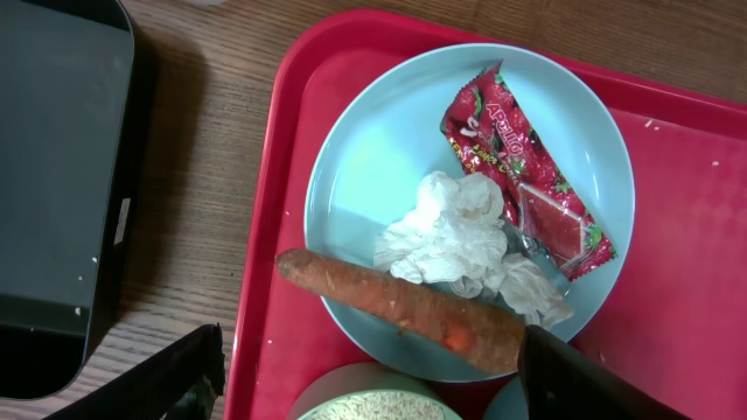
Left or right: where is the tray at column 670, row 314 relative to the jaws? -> Right.
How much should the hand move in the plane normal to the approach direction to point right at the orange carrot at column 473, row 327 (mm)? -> Right by 51 mm; down by 65 mm.
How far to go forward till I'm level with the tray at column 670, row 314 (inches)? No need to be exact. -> Approximately 5 in.
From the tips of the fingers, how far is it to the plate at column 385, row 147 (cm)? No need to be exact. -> Approximately 13 cm.
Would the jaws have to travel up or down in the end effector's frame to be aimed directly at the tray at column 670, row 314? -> Down.
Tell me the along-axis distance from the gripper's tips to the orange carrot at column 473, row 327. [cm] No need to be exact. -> Approximately 8 cm.
